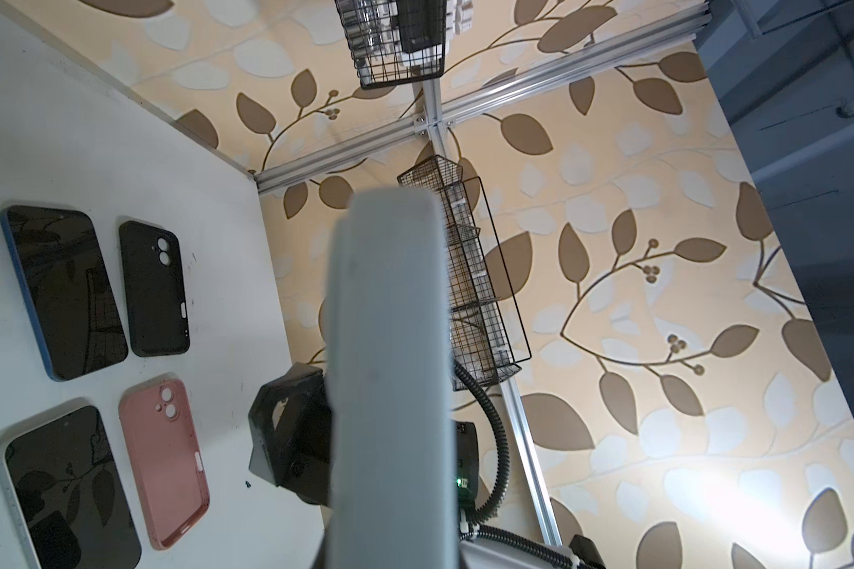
If the photo were mistakenly rotated 180 degrees and then flipped top-to-bottom, which side of centre would the phone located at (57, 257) be on, left or right?
Right.
Going by the picture, should the phone be shifted right or left to make it less off-centre?
Right.
Assuming x increases rightward, does the pink case located at (163, 447) have a larger x-coordinate than the image's centre pixel?
No.
